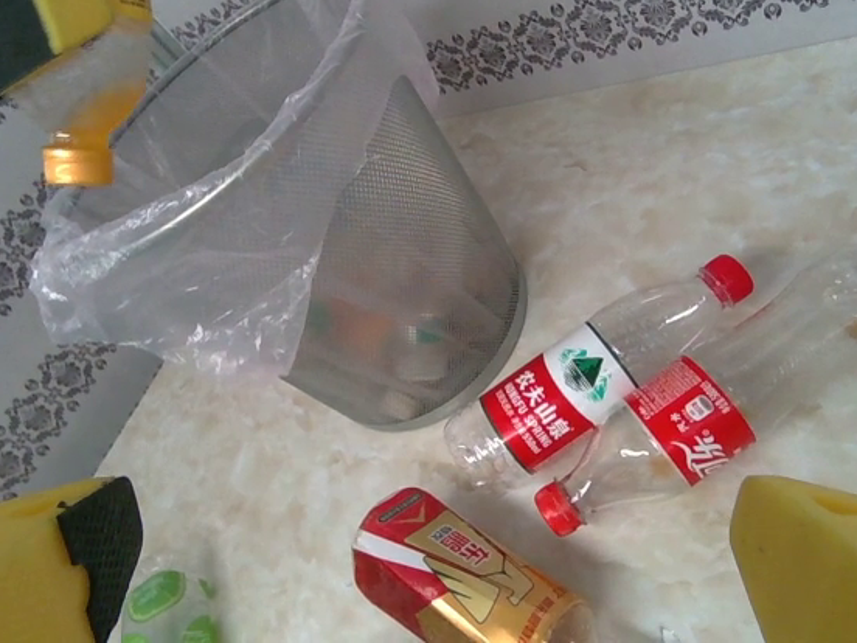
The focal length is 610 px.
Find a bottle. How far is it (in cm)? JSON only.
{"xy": [564, 393], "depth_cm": 38.6}
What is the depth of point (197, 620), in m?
0.47
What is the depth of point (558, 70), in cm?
64.8
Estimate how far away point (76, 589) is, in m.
0.08
